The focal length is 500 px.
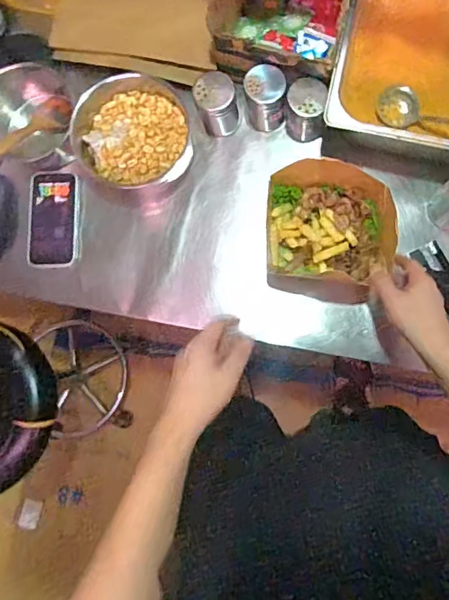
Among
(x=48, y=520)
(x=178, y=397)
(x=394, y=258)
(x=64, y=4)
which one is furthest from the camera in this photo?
(x=48, y=520)

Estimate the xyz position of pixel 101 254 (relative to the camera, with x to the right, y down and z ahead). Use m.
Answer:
(-0.196, -0.081, 0.832)

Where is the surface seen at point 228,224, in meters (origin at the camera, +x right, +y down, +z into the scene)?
(0.009, -0.128, 0.805)

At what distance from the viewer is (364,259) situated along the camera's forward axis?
726 mm

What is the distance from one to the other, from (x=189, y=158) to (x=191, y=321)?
0.270 metres

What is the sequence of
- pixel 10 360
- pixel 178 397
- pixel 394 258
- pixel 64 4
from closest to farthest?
pixel 178 397 → pixel 394 258 → pixel 64 4 → pixel 10 360

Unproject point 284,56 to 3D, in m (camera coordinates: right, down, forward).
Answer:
(0.085, -0.348, 0.656)

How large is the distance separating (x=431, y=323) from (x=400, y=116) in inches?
14.42

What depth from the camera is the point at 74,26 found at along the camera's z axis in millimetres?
798

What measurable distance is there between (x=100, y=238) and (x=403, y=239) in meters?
0.495

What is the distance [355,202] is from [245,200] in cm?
18.1

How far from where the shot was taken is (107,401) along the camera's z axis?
159.0 cm

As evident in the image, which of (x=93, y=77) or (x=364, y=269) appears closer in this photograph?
(x=364, y=269)

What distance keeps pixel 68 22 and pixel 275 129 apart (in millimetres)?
387

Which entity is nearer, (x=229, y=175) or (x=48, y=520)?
(x=229, y=175)

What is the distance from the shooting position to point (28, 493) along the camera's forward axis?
1678 millimetres

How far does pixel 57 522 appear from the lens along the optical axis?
1.714 m

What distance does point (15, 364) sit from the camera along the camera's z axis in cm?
104.0

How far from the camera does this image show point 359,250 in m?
0.727

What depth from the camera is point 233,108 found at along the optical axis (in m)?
0.787

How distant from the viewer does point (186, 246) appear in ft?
2.686

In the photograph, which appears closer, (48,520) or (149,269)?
(149,269)

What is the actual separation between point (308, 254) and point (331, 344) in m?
0.154
